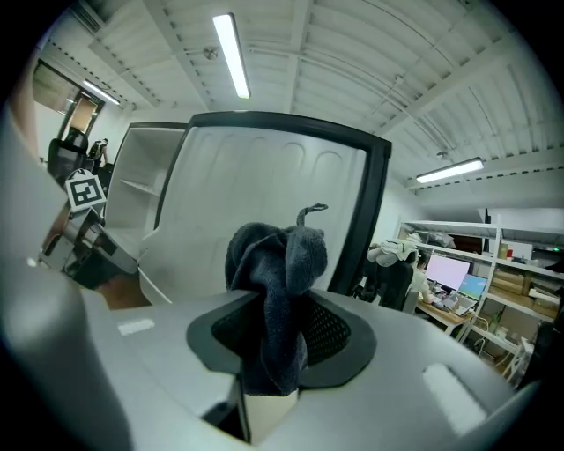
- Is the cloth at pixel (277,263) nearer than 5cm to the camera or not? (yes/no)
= no
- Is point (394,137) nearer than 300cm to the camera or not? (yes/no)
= yes
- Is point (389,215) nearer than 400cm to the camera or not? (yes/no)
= yes
